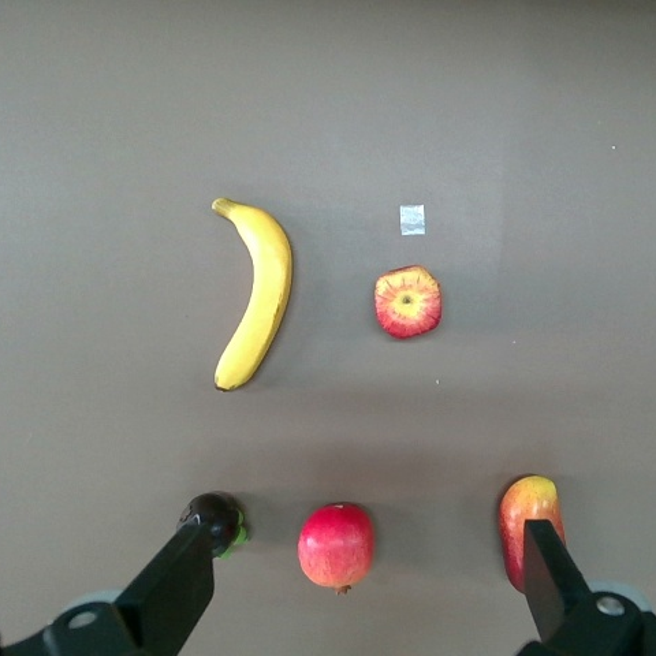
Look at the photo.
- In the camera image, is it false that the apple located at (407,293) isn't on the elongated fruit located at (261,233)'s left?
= no
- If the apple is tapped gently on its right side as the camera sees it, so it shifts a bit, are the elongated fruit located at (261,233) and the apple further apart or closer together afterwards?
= closer together
